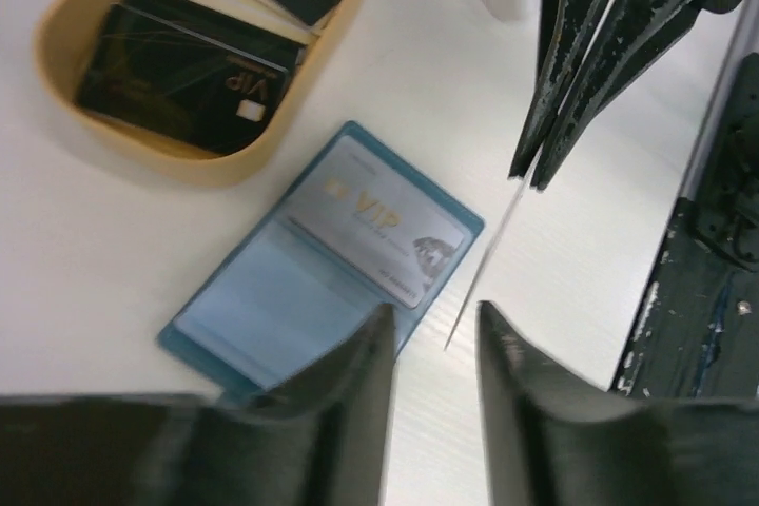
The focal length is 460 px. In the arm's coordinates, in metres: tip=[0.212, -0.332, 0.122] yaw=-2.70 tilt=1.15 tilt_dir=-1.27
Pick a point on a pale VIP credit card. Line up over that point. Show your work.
Pale VIP credit card: at (354, 205)
Spot straight below the gripper: (376, 334)
Gap right in the picture ≈ -0.017 m
Gap up in the picture ≈ 0.069 m
Picture right, in the arm's axes = (cos(yaw), sin(yaw)) = (cos(-2.70), sin(-2.70)) = (-0.904, -0.427)
Picture up, in the arm's axes = (-sin(yaw), cos(yaw)) = (0.427, -0.904)
Move = gap right · picture right + gap up · picture up = -0.017 · (-0.904, -0.427) + 0.069 · (0.427, -0.904) = (0.045, -0.055) m
Goal = tip + move = (0.212, -0.332) + (0.045, -0.055) = (0.257, -0.387) m
Distance to move = √(0.045² + (-0.055)²) = 0.071 m
Lined up to begin with (within 0.02 m)? 0.071 ≥ 0.02, so no
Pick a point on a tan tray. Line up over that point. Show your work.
Tan tray: at (66, 34)
Spot straight below the gripper: (376, 334)
Gap right in the picture ≈ -0.149 m
Gap up in the picture ≈ 0.127 m
Picture right, in the arm's axes = (cos(yaw), sin(yaw)) = (cos(-2.70), sin(-2.70)) = (-0.904, -0.427)
Picture up, in the arm's axes = (-sin(yaw), cos(yaw)) = (0.427, -0.904)
Move = gap right · picture right + gap up · picture up = -0.149 · (-0.904, -0.427) + 0.127 · (0.427, -0.904) = (0.189, -0.051) m
Goal = tip + move = (0.212, -0.332) + (0.189, -0.051) = (0.401, -0.383) m
Distance to move = √(0.189² + (-0.051)²) = 0.196 m
Lined up to begin with (within 0.02 m)? 0.196 ≥ 0.02, so no
